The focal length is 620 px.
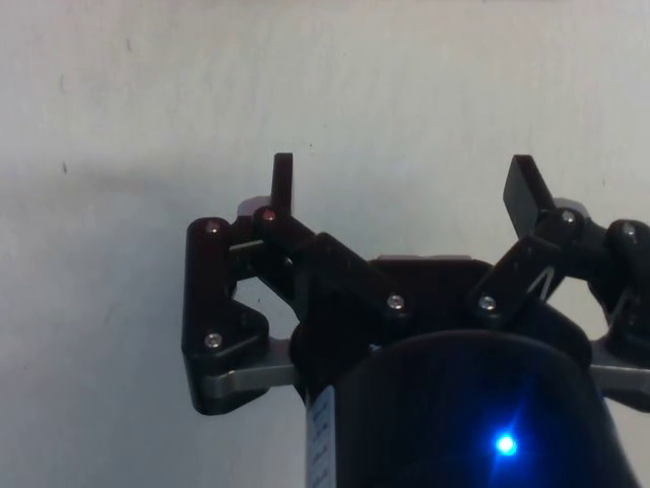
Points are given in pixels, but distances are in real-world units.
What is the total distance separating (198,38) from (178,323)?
153 millimetres

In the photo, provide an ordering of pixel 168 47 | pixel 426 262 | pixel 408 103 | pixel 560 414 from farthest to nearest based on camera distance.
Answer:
pixel 408 103, pixel 168 47, pixel 426 262, pixel 560 414

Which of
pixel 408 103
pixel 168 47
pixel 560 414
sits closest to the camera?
pixel 560 414

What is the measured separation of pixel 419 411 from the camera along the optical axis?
109mm

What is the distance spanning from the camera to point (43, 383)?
34.7 centimetres

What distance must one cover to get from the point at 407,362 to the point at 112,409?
28.5 centimetres

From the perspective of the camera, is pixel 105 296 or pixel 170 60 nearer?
pixel 170 60

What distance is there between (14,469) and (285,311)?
0.18 m

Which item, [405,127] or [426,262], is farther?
[405,127]

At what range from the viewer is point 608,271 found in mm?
172

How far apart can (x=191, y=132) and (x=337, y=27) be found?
9.2cm

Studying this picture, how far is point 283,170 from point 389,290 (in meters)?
0.07

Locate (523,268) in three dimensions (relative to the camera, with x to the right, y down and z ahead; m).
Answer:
(0.046, 0.003, 0.144)

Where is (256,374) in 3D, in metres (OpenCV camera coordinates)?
(-0.017, 0.028, 0.145)

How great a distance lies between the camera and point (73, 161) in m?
0.32

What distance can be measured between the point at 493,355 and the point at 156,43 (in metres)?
0.25

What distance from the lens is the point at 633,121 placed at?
13.94 inches

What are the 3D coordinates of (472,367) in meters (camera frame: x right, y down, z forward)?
(0.027, 0.021, 0.115)

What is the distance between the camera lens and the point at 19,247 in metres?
0.32

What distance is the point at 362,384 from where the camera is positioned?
0.12 metres

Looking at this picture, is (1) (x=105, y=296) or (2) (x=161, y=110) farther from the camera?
(1) (x=105, y=296)

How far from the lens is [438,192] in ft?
1.15

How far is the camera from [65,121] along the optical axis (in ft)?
1.01
